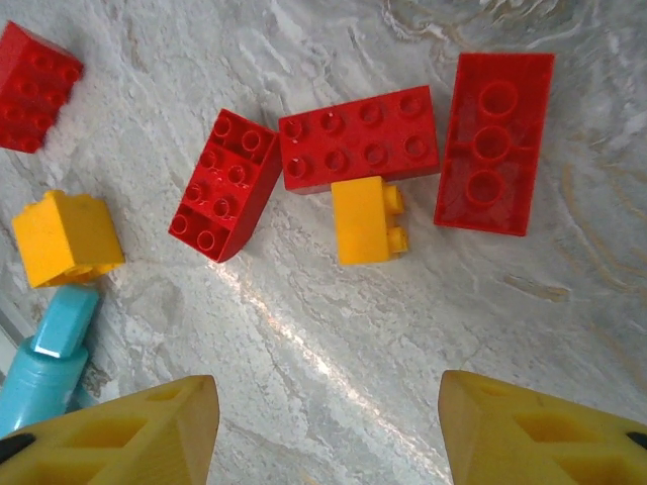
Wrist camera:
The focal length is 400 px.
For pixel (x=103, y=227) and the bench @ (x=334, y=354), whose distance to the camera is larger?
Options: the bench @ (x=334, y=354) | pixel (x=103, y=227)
pixel (x=103, y=227)
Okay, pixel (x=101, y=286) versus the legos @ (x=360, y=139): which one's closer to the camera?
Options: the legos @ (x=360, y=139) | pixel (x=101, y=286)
the legos @ (x=360, y=139)
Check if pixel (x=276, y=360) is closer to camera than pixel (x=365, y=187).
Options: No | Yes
No
